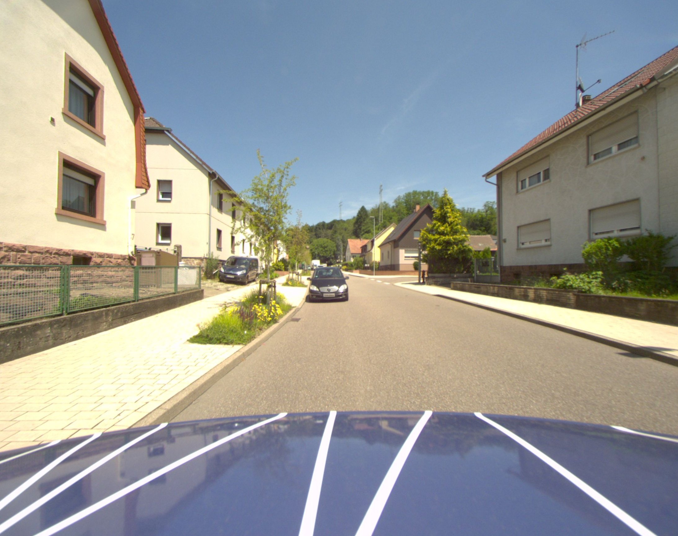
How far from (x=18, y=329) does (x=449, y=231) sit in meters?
20.4

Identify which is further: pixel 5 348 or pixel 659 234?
pixel 659 234

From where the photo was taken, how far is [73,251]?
8.09m

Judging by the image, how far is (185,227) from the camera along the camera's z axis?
59.0 feet

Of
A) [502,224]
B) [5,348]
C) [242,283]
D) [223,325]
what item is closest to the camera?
[5,348]

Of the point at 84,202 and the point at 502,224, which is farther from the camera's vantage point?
the point at 502,224

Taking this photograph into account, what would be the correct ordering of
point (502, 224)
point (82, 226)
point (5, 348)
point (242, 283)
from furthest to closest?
point (242, 283)
point (502, 224)
point (82, 226)
point (5, 348)

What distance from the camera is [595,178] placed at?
11.5 meters

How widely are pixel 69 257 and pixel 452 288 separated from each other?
1673 centimetres

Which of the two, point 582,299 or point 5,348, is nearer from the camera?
point 5,348

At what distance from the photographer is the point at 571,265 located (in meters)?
12.6

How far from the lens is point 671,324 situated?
6.44 m

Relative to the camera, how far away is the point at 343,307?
463 inches

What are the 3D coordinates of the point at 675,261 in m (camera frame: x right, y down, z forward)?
(10.40, -0.19, 8.92)

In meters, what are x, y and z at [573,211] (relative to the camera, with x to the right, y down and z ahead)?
(10.17, -2.45, 12.46)

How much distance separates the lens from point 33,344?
14.0 ft

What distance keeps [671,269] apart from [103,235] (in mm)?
18319

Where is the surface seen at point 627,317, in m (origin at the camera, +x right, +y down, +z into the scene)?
(7.34, 1.25, 7.31)

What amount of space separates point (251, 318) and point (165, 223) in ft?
47.8

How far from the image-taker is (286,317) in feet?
29.0

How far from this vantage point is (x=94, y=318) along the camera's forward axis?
557 cm

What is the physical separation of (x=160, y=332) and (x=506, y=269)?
17.4 metres

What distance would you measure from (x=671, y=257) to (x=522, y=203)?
715cm
